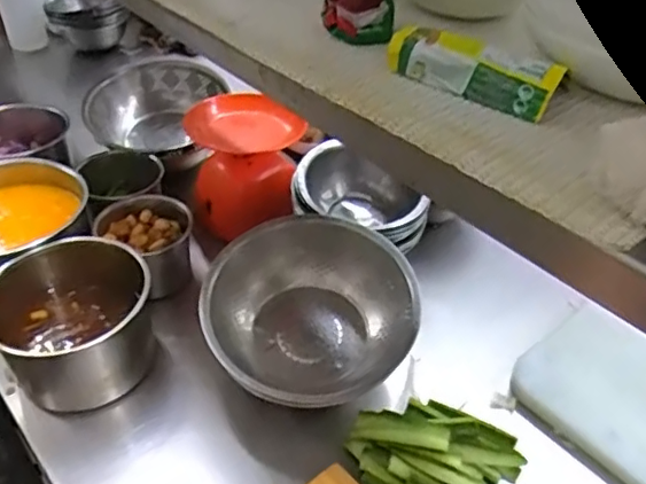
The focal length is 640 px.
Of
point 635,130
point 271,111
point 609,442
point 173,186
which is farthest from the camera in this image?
point 173,186

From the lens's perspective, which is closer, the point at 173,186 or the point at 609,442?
the point at 609,442

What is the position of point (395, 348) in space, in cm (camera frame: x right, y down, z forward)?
(7.8, 11.4, 69.1)

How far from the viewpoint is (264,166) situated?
36.05 inches

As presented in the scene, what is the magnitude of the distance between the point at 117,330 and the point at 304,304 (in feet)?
0.75

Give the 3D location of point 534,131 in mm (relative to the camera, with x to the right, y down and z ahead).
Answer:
(130, -68, 396)

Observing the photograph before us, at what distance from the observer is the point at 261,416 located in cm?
72.6

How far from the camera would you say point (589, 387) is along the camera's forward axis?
2.385 ft

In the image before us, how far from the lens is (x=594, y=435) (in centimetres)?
71.0

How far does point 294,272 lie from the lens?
77.7 cm

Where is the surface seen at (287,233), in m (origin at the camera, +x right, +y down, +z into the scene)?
(-0.042, -0.010, 0.750)

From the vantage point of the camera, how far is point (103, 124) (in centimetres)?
108.9

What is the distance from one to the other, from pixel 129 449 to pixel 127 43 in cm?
104.9

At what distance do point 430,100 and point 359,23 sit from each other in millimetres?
97

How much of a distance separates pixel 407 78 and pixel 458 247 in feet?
1.81

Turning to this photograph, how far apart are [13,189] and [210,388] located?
16.01 inches

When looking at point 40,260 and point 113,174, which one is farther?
point 113,174

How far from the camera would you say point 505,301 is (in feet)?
2.87

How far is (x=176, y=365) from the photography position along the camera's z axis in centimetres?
78.7

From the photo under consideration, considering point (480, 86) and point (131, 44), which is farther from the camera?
point (131, 44)

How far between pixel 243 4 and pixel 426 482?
0.48 meters

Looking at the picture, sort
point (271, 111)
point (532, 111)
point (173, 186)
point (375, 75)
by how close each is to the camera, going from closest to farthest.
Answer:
point (532, 111)
point (375, 75)
point (271, 111)
point (173, 186)

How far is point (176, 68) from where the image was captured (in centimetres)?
111.6
